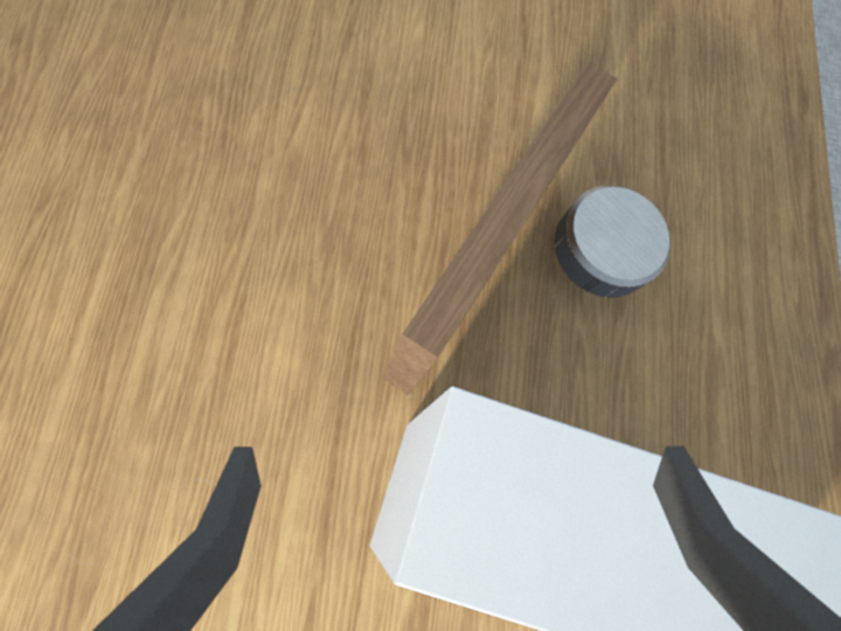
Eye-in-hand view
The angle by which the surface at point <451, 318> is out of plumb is 90 degrees.
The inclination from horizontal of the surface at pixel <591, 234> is 0 degrees.
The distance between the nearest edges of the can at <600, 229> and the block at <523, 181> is 26 millimetres.
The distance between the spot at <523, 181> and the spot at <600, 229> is 130 millimetres.
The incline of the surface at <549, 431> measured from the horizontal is 0 degrees.
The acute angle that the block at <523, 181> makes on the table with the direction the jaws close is 57 degrees.
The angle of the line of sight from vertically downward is 19 degrees.
